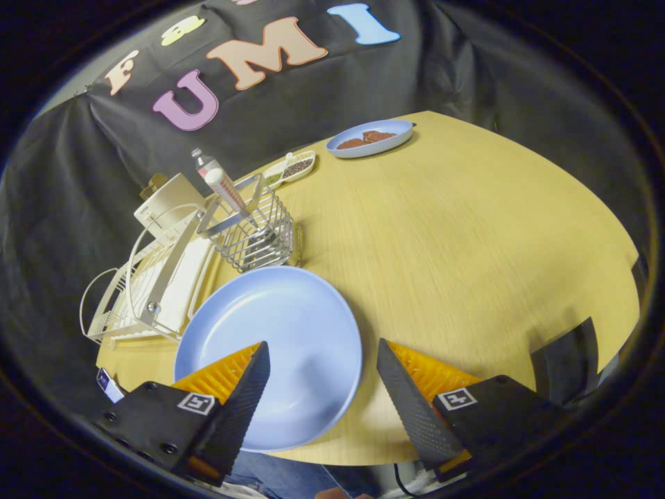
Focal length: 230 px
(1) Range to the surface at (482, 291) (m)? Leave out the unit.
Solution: 0.151
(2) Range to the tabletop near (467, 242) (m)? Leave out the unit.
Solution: 0.189
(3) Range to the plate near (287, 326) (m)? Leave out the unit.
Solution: 0.193
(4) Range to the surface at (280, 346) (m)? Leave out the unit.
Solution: 0.182
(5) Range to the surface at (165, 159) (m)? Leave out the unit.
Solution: 0.739
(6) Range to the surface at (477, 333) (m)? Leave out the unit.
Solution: 0.130
